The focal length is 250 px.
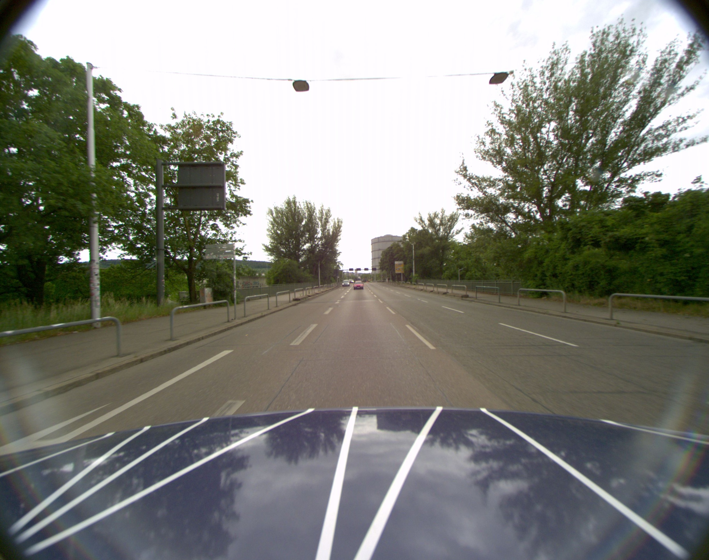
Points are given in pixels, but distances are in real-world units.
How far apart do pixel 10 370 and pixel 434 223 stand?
5598cm

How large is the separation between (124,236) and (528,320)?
21.6 m

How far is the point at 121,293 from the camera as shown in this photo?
3191 centimetres

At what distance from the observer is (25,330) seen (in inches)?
282

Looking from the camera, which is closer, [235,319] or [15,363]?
[15,363]

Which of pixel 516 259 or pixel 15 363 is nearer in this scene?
pixel 15 363

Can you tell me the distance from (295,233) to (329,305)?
42.9 metres

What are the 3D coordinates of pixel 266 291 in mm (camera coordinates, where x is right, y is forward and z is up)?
(-8882, 24745, -868)

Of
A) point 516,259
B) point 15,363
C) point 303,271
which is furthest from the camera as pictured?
point 303,271

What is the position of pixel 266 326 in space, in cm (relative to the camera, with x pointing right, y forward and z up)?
(-366, 1018, -178)

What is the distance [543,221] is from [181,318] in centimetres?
2514

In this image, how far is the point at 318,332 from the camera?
8.35 metres

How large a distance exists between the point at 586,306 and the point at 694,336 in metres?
6.64

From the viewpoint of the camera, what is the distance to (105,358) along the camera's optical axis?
18.6 feet

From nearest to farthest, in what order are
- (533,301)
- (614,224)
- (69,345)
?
1. (69,345)
2. (614,224)
3. (533,301)

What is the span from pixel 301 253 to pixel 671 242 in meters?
57.5

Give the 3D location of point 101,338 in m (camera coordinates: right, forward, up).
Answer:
(-7.74, 7.57, -1.69)

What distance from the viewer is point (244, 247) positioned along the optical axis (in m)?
22.4

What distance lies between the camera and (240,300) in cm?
1834

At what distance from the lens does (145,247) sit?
673 inches

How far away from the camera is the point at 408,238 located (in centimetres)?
6491

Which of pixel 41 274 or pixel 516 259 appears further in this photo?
pixel 516 259

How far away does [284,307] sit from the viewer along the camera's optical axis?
16.0m
